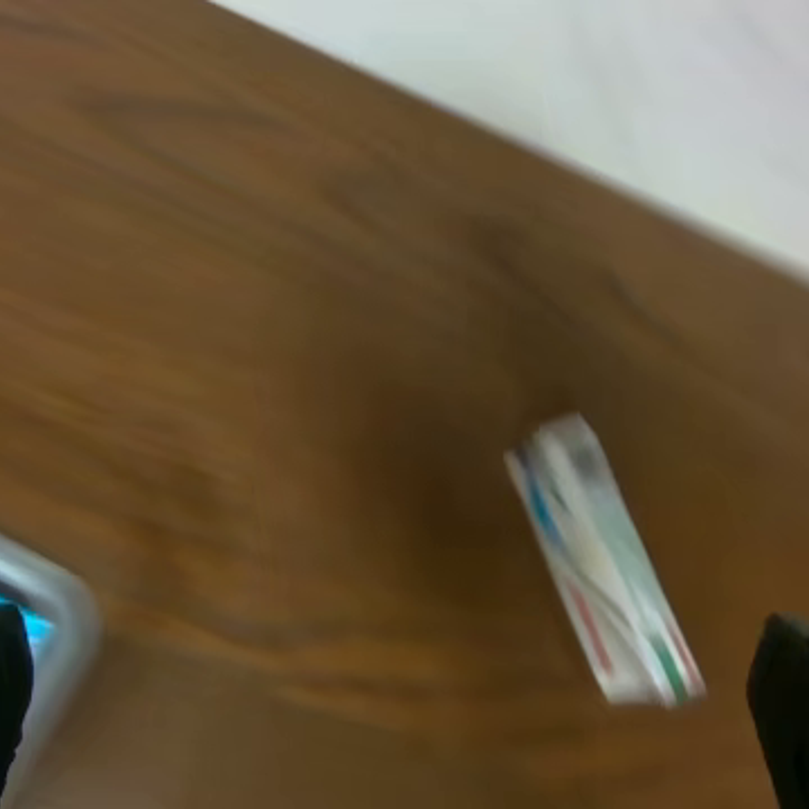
viewer distance to the slim white packet:
31.7 centimetres.
fingertip-to-slim white packet lateral offset:
9.2 centimetres right.
